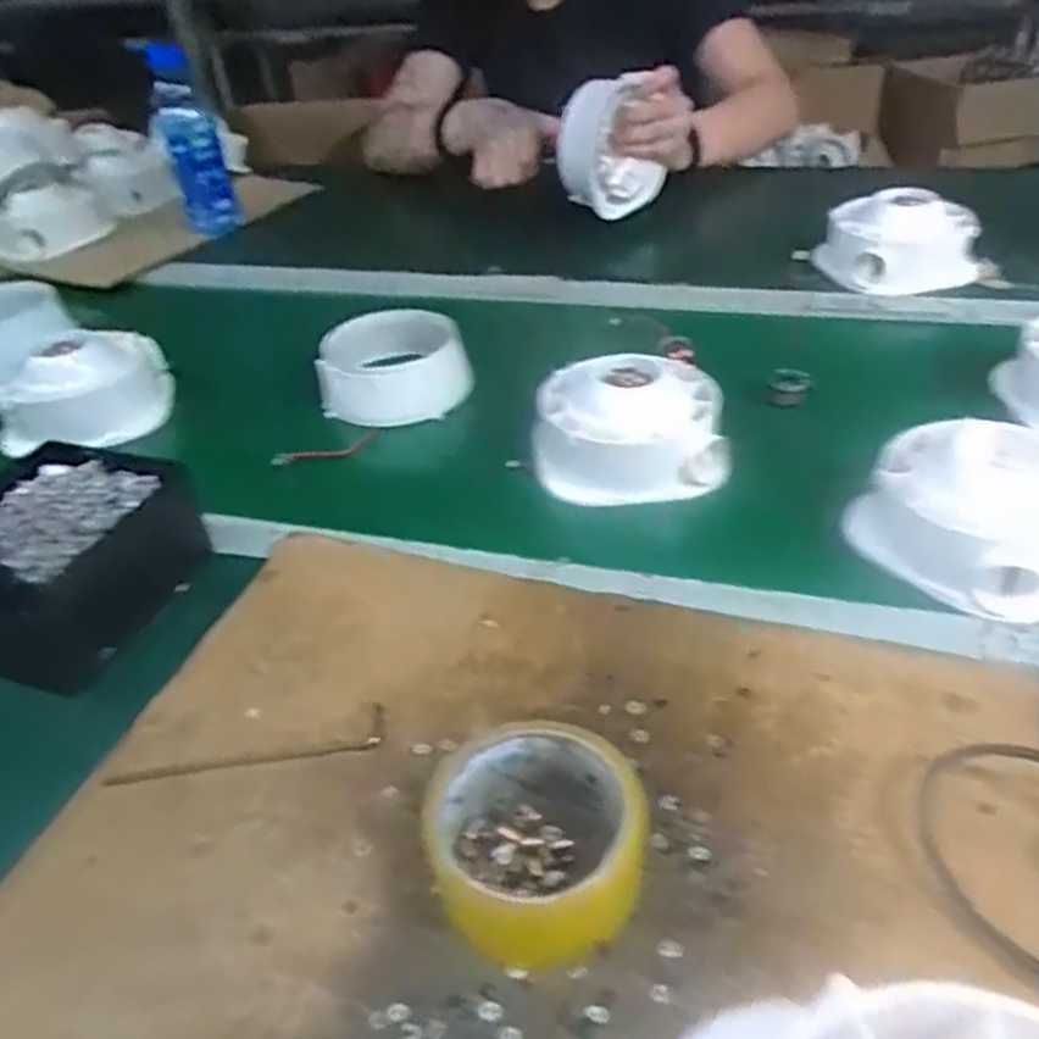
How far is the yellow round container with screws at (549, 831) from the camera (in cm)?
36.7
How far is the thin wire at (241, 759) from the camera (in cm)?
43.6
